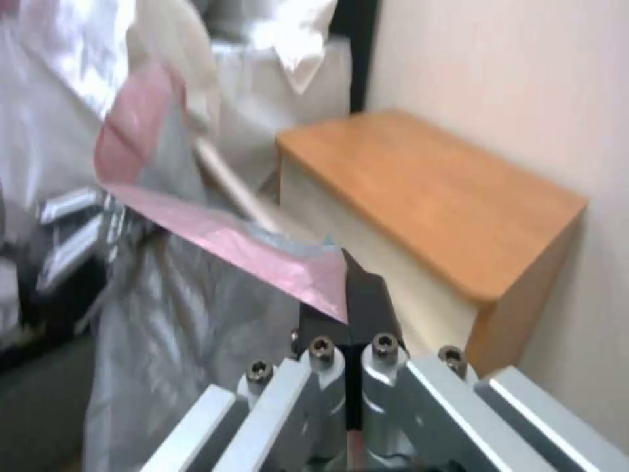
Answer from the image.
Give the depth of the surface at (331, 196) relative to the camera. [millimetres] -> The depth is 464 millimetres.
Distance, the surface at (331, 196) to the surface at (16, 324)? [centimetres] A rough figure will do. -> Around 35 centimetres, point to point.
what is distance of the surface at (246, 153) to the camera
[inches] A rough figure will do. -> I'd say 23 inches.
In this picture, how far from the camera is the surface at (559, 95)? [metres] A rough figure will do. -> Roughly 0.50 metres from the viewpoint.
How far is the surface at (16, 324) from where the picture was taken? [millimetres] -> That's 196 millimetres.
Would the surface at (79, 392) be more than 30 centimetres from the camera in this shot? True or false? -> true
